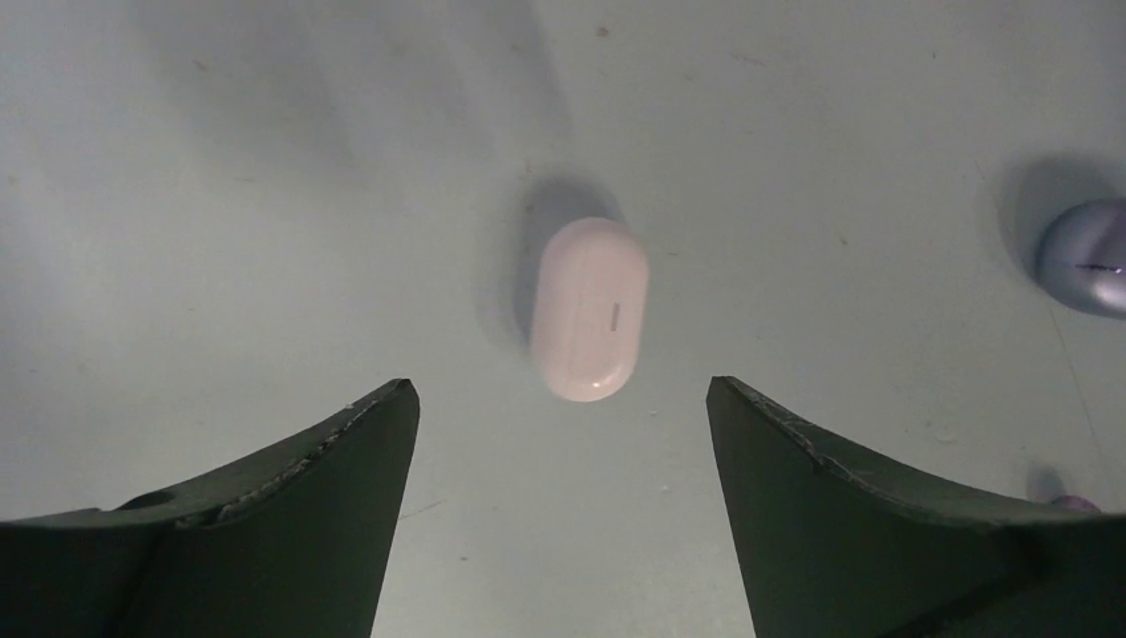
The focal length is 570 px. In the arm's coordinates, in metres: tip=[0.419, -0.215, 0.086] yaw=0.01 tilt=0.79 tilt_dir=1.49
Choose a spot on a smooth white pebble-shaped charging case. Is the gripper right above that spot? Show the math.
Smooth white pebble-shaped charging case: at (588, 315)
Where the gripper would land: (548, 358)
Offset right in the picture: about 0.014 m
Offset up in the picture: about 0.015 m
Picture right, in the arm's axes = (cos(yaw), sin(yaw)) = (cos(0.01), sin(0.01)) = (1.000, 0.010)
Picture up, in the arm's axes = (-sin(yaw), cos(yaw)) = (-0.010, 1.000)
Move = offset right * picture right + offset up * picture up = 0.014 * (1.000, 0.010) + 0.015 * (-0.010, 1.000) = (0.014, 0.015) m
New position = tip + move = (0.419, -0.215) + (0.014, 0.015) = (0.433, -0.200) m
Distance to move = sqrt(0.014^2 + 0.015^2) = 0.021 m
Lined up (within 0.02 m)? 0.021 >= 0.02, so no
